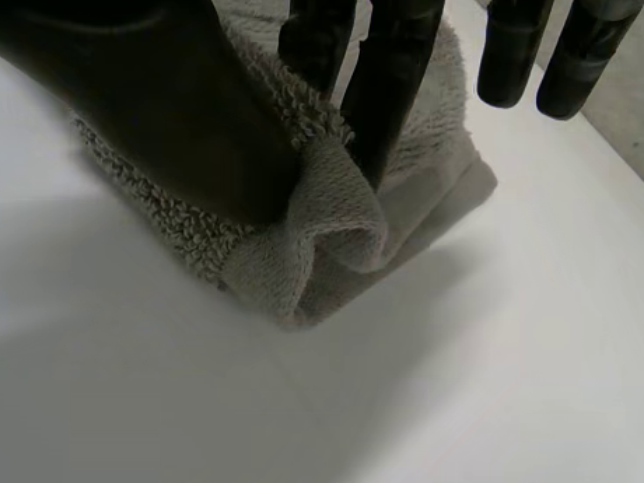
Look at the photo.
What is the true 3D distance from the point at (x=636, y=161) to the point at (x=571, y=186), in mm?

150 mm

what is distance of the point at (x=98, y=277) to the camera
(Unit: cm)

25.3 cm

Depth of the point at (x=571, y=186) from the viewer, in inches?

18.0 in

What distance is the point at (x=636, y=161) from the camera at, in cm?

55.2 cm

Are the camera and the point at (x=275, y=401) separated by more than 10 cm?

yes

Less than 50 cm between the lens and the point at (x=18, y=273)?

yes

